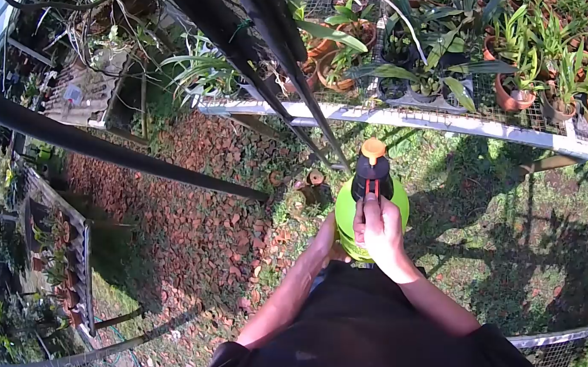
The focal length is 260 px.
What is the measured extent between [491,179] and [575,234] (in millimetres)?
736

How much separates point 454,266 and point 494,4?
1248 mm

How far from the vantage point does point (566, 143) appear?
1.594 feet

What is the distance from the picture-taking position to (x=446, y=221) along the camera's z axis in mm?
1225

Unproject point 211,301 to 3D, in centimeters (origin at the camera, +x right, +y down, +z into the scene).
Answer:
(-54.6, 74.2, 149.3)

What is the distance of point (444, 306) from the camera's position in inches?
12.74

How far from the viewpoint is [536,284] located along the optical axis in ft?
3.08

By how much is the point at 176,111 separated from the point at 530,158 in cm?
243.2

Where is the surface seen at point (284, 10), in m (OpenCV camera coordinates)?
(-0.022, -0.235, 0.303)

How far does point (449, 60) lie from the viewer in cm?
65.4

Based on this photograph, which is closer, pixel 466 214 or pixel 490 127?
pixel 490 127

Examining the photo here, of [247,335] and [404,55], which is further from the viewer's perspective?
[404,55]

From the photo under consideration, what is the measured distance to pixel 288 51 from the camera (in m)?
0.37

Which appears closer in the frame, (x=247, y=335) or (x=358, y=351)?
(x=358, y=351)

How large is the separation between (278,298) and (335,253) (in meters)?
0.18

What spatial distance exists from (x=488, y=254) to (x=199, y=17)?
1565mm

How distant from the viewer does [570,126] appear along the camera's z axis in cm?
47.4

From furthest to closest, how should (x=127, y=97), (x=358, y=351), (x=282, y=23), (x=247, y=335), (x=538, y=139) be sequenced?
(x=127, y=97) → (x=538, y=139) → (x=247, y=335) → (x=282, y=23) → (x=358, y=351)

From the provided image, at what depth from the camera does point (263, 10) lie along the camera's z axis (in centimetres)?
27.9

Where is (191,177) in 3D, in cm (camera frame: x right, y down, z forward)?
(-37.1, -1.8, 89.8)

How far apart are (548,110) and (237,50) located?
88.7 cm

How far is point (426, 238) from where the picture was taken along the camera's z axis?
1.24 meters

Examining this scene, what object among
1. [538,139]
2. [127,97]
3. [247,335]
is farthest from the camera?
[127,97]
